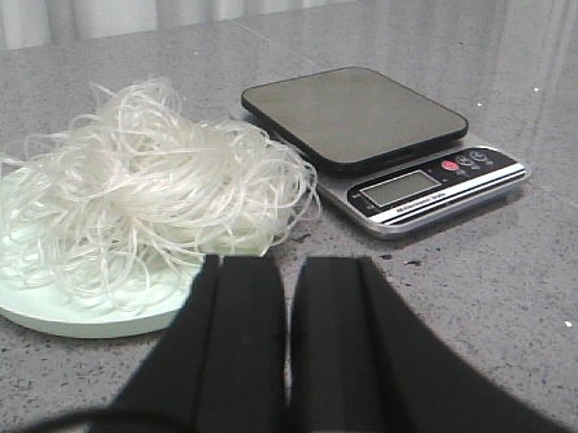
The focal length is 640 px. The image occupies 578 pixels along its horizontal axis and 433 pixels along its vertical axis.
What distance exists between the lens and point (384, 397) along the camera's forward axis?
0.275ft

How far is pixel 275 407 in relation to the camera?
0.264 ft

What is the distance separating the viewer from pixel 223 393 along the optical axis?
0.268 ft

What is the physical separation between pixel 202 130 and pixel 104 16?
41.7cm

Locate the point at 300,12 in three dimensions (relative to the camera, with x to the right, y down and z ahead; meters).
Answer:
(0.015, -0.274, 0.836)

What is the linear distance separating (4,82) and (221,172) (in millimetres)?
346

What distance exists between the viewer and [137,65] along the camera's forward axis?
65.0 centimetres

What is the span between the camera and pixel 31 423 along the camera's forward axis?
0.29m

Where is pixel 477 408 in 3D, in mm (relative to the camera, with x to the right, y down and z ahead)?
(21, 21, 73)

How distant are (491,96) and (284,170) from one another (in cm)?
31.7

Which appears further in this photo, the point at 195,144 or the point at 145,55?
the point at 145,55

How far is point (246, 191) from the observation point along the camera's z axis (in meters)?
0.36

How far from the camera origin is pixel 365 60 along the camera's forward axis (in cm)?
68.5

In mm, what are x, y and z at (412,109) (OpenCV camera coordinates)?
(96, -83, 492)

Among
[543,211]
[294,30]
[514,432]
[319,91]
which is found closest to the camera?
[514,432]

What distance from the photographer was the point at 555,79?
2.154 ft

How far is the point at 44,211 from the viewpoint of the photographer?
0.37 meters

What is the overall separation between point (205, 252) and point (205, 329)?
26.1cm

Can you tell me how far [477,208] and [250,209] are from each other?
0.18 meters

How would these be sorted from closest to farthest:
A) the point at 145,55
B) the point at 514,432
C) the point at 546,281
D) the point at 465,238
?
1. the point at 514,432
2. the point at 546,281
3. the point at 465,238
4. the point at 145,55

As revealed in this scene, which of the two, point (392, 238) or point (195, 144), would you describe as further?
point (392, 238)

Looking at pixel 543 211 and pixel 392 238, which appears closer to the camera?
pixel 392 238

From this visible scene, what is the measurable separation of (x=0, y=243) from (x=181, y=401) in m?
0.34
